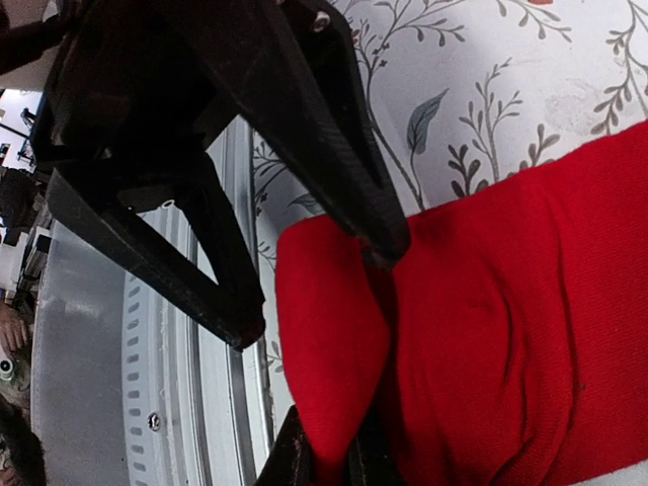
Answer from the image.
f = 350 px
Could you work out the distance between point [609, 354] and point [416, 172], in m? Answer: 0.081
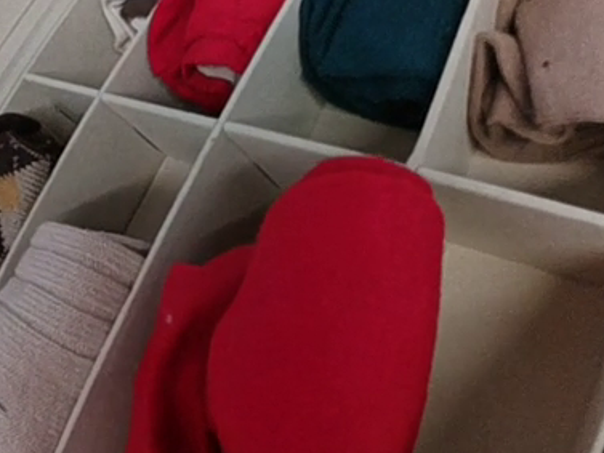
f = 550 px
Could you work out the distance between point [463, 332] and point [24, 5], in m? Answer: 0.235
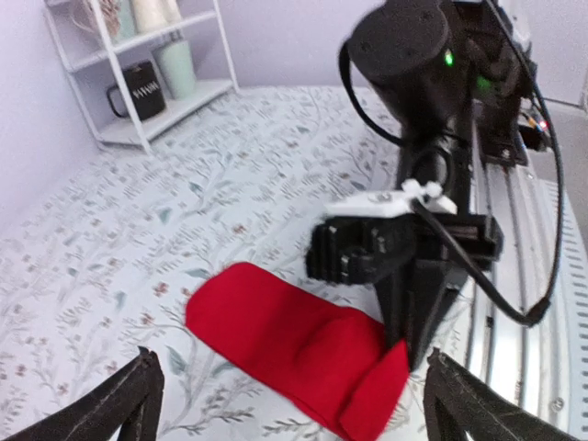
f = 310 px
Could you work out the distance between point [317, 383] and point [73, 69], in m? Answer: 0.684
